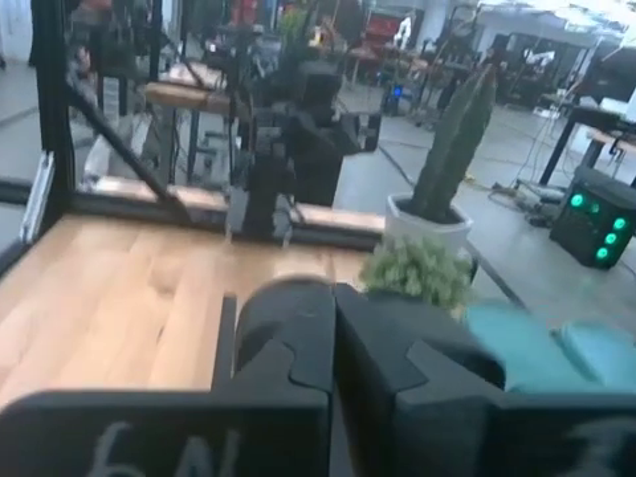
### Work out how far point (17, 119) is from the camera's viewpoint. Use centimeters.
332.5 centimeters

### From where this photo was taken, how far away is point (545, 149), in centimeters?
474.9 centimeters

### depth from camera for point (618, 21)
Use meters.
4.552 meters

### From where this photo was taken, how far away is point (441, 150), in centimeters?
69.8 centimeters

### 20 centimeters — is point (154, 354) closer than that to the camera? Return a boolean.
false

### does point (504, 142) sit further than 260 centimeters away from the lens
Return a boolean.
true

